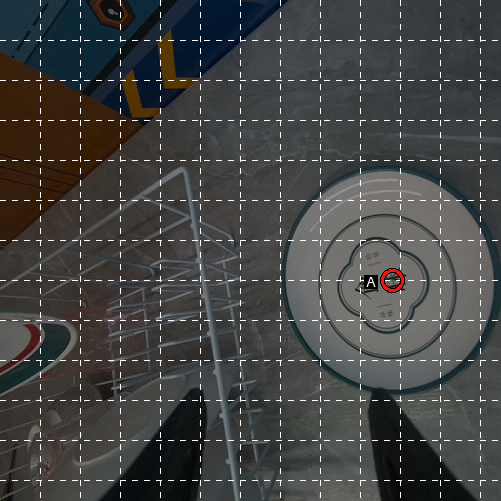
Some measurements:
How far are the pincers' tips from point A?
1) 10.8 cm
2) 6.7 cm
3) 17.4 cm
3)
